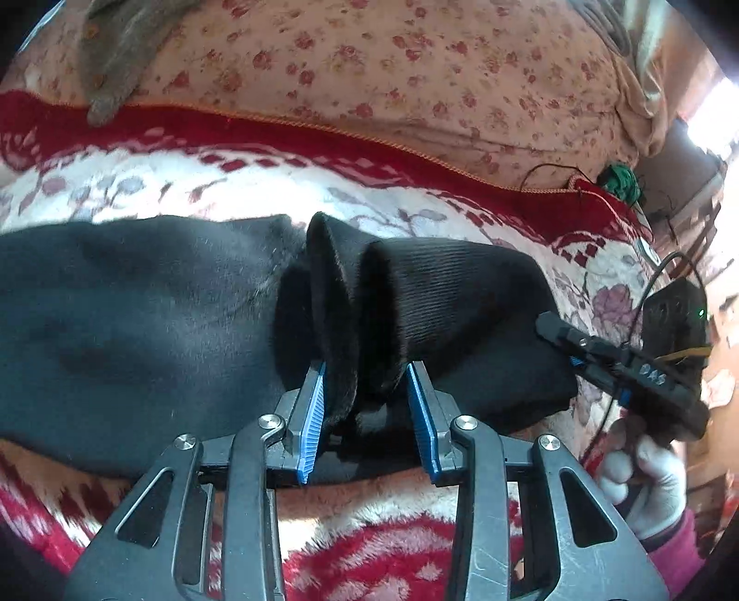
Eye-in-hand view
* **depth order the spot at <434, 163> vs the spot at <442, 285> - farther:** the spot at <434, 163>
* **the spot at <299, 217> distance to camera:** 20 centimetres
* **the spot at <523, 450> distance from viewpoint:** 7 centimetres
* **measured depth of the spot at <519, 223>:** 40 centimetres
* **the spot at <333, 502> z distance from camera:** 12 centimetres
